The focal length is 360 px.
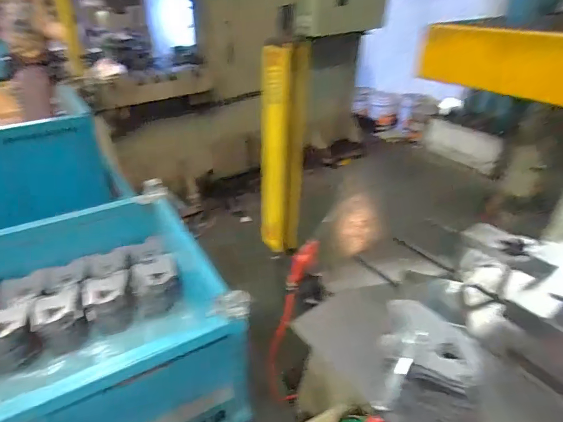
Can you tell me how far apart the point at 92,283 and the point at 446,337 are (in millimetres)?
1001

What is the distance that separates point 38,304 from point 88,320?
0.500 feet

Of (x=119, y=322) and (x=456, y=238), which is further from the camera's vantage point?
(x=119, y=322)

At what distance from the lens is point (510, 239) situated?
2.668 ft

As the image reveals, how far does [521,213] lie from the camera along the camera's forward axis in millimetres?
1128

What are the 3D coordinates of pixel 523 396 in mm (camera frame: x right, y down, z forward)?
(440, 341, 701)

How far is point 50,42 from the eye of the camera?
213.3cm

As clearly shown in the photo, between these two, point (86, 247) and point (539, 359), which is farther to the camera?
point (86, 247)

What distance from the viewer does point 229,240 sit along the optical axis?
8.347 ft

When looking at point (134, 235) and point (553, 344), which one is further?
point (134, 235)

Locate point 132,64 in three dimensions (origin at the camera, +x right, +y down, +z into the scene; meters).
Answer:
(-0.970, -0.945, 2.215)

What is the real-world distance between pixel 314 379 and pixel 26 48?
2461 millimetres

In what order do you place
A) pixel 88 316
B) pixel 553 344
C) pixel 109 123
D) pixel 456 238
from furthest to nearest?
pixel 109 123, pixel 88 316, pixel 456 238, pixel 553 344

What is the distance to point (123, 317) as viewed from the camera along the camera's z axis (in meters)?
1.11

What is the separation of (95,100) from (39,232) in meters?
1.01

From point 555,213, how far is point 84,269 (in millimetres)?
1414

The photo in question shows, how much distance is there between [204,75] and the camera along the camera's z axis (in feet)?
7.33

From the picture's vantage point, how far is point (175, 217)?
46.36 inches

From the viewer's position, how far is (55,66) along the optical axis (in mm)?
2231

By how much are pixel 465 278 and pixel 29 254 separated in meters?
1.33

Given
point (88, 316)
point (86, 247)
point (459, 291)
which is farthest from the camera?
point (86, 247)

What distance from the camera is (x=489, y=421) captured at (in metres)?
0.74

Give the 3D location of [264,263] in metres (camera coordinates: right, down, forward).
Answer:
(-0.129, 0.363, 2.447)
